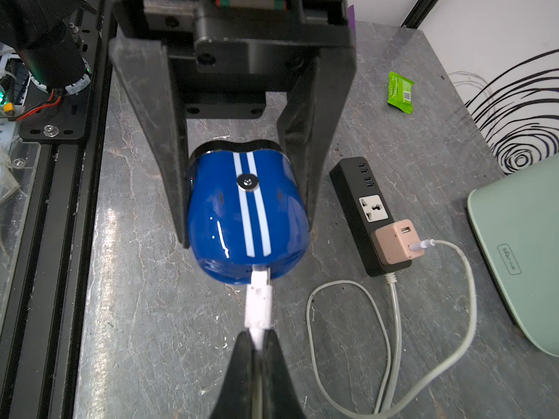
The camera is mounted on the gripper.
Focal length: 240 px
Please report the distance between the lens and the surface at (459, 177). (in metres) 0.463 m.
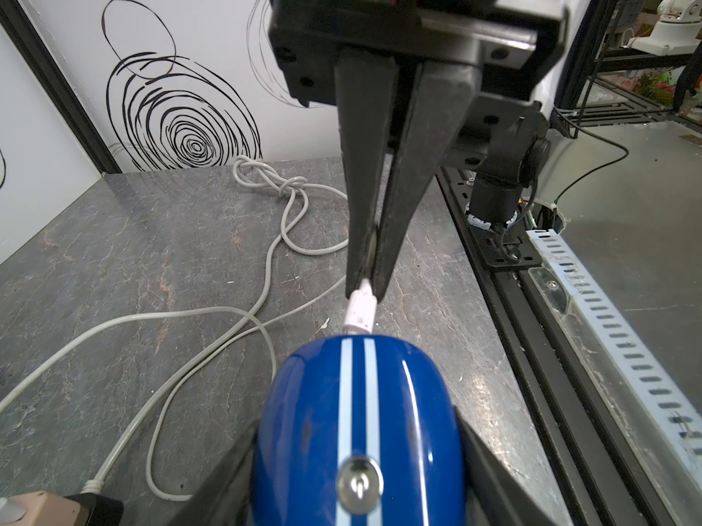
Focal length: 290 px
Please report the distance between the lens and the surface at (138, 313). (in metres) 0.375 m.
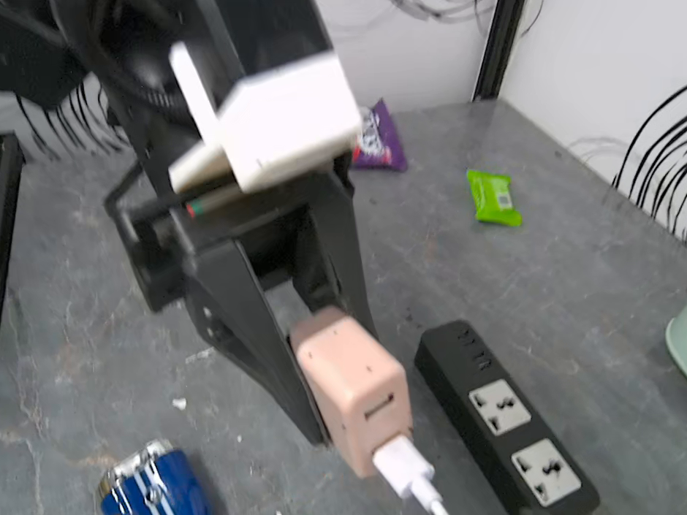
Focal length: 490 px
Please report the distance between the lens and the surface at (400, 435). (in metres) 0.174 m.
